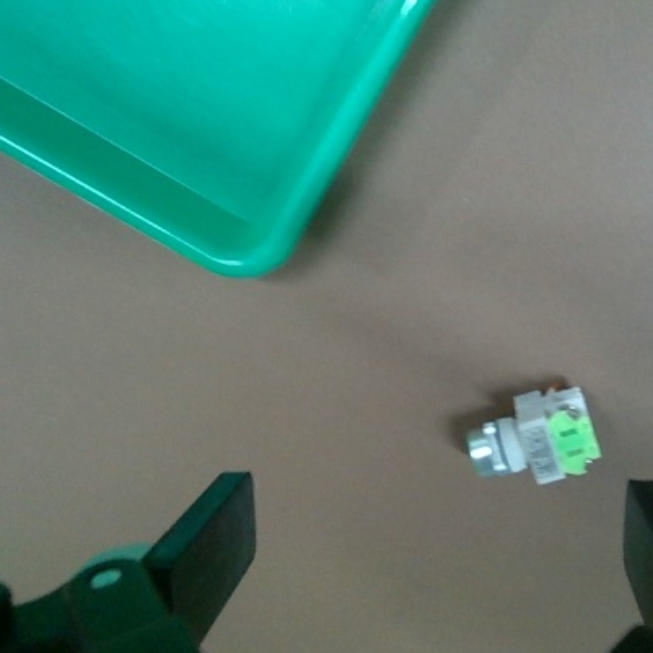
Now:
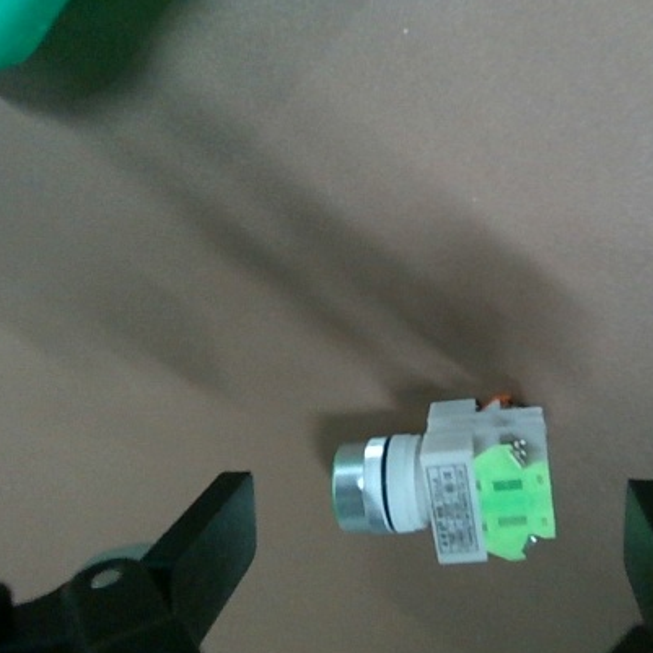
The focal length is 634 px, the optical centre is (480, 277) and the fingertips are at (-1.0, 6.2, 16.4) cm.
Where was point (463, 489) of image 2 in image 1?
[545, 439]
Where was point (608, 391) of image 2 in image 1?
[614, 369]
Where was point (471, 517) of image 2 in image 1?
[552, 454]
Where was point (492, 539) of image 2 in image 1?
[566, 465]
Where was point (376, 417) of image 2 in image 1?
[482, 411]
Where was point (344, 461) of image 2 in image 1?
[474, 438]
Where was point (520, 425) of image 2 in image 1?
[568, 399]
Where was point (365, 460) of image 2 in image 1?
[486, 435]
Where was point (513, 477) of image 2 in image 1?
[571, 428]
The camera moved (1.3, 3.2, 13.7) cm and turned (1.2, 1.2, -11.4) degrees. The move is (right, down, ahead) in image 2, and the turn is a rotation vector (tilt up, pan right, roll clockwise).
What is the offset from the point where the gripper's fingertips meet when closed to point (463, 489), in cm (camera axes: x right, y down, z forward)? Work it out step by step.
Same point in image 1: (545, 439)
Lens distortion: small
Without the rotation = (545, 439) rotated by (-1.2, -1.2, 11.4) degrees = (497, 461)
Disparity in x = 497 - 463 = 34 px
Pixels from centre = 497 - 480 = 17 px
Depth = (focal length * move right - pixels from centre * move ahead) / disparity = (634 * 1.3 - 17 * 13.7) / 34 = (824.2 - 232.9) / 34 = 591.3 / 34 = 17.4 cm
Right of the camera = (x - centre x) * depth / focal length = (463 - 480) * 17.4 / 634 = -0.5 cm
Down from the camera = (y - centre y) * depth / focal length = (489 - 277) * 17.4 / 634 = 5.8 cm
From the fingertips = (right, down, depth) - fingertips = (-0.5, 5.8, 17.4) - (-1.0, 6.2, 16.4) = (0.5, -0.4, 1.0) cm
If I closed now, would that point be between the fingertips? maybe
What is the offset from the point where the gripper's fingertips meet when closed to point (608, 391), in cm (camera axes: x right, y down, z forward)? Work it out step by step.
Same point in image 1: (614, 369)
Lens distortion: small
Without the rotation = (614, 369) rotated by (-1.2, -1.2, 11.4) degrees = (579, 406)
Disparity in x = 579 - 608 = -29 px
Pixels from centre = 579 - 480 = 99 px
Depth = (focal length * move right - pixels from centre * move ahead) / disparity = (634 * 1.3 - 99 * 13.7) / (-29) = (824.2 - 1356.3) / (-29) = -532.1 / (-29) = 18.3 cm
Right of the camera = (x - centre x) * depth / focal length = (608 - 480) * 18.3 / 634 = 3.7 cm
Down from the camera = (y - centre y) * depth / focal length = (391 - 277) * 18.3 / 634 = 3.3 cm
From the fingertips = (right, down, depth) - fingertips = (3.7, 3.3, 18.3) - (-1.0, 6.2, 16.4) = (4.7, -2.9, 1.9) cm
If I closed now, would that point be between the fingertips? no
